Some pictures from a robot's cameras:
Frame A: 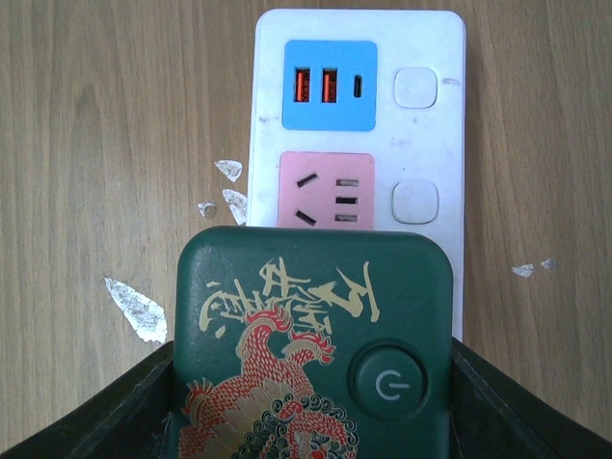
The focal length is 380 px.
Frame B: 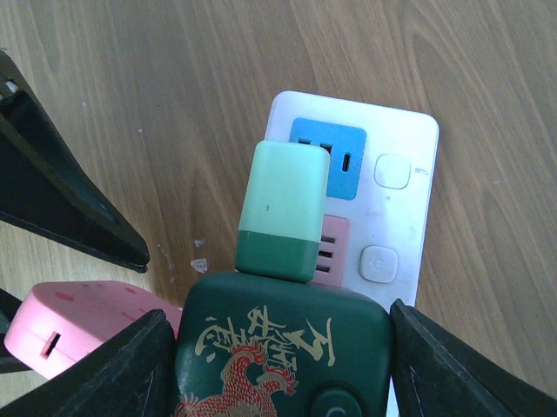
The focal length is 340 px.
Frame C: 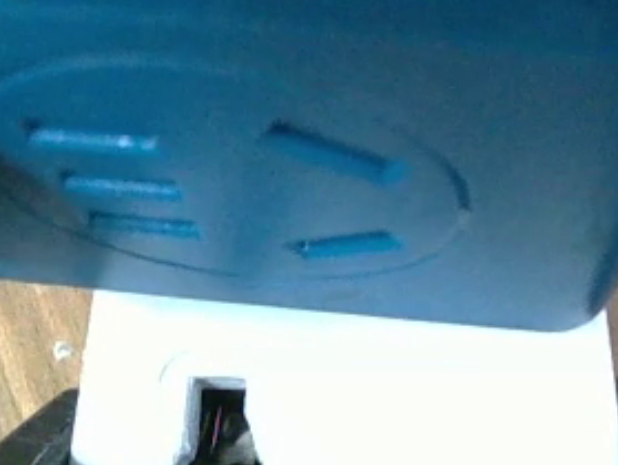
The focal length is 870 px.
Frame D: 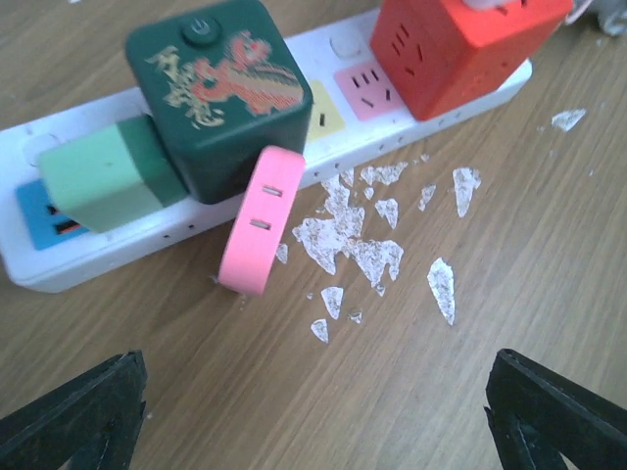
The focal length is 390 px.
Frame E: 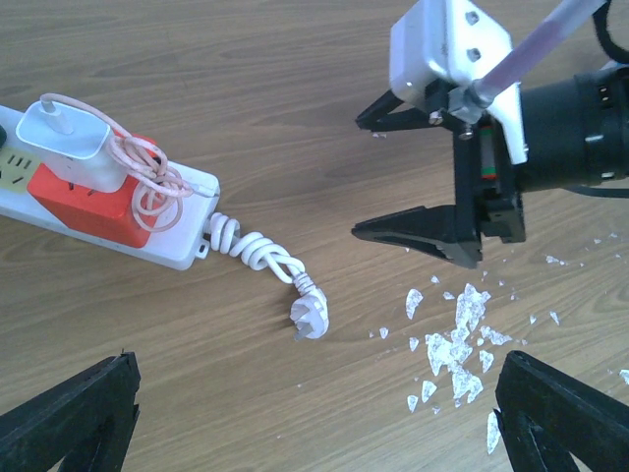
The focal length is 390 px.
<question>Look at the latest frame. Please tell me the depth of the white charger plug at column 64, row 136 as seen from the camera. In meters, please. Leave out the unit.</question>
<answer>0.196</answer>
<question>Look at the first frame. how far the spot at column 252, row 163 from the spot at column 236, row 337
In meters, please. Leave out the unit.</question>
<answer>0.077</answer>
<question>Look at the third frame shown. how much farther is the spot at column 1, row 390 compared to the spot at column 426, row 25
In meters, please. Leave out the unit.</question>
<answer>0.079</answer>
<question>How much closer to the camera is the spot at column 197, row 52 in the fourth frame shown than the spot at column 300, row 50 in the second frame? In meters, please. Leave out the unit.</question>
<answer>0.057</answer>
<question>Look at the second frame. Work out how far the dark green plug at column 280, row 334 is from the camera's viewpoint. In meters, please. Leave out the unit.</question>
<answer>0.086</answer>
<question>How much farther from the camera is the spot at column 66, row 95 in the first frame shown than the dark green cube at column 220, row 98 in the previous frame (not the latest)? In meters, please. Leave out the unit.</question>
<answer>0.038</answer>
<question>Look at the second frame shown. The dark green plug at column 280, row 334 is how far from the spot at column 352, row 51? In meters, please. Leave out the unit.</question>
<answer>0.168</answer>
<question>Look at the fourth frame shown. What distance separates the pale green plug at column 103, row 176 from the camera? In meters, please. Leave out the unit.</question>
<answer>0.140</answer>
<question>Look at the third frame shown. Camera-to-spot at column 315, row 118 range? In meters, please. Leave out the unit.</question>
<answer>0.052</answer>
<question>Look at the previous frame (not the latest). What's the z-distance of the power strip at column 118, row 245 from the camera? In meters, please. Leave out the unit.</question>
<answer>0.176</answer>
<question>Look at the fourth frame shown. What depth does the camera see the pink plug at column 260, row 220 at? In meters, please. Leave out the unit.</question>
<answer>0.133</answer>
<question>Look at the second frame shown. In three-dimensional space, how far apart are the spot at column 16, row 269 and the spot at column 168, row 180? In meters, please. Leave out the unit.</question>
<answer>0.095</answer>
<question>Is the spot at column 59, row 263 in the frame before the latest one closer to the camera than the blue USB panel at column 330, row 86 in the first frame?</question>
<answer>no</answer>
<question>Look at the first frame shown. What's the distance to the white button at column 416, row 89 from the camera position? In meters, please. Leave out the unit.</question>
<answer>0.135</answer>
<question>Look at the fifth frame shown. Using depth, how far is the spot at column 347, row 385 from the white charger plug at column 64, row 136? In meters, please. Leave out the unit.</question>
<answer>0.254</answer>
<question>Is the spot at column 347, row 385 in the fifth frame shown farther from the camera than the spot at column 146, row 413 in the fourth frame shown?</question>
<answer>yes</answer>
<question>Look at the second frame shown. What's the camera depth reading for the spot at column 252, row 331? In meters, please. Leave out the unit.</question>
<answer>0.086</answer>
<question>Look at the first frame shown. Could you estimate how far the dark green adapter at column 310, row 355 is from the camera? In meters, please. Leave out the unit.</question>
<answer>0.073</answer>
